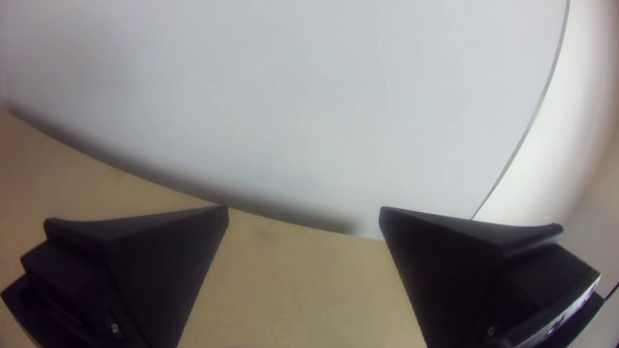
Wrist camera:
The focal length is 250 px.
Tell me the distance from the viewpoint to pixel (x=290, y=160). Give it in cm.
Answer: The depth is 49 cm.
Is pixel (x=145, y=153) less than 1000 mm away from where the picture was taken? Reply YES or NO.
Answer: YES.
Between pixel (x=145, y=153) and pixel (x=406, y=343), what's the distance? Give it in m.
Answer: About 0.63 m, straight-line.
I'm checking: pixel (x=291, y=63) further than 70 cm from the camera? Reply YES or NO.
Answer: NO.
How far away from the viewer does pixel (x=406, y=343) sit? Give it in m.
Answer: Approximately 0.29 m.
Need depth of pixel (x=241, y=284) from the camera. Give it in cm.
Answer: 31 cm from the camera.
